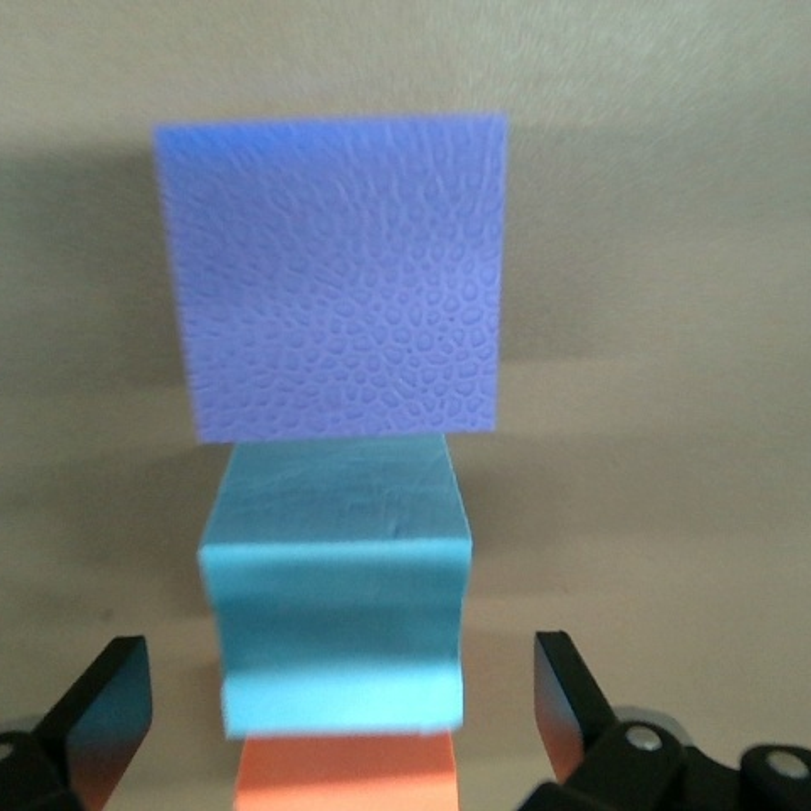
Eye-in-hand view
I need the distance between the fingertips and the blue block located at (337, 582). In m, please.
roughly 0.041 m

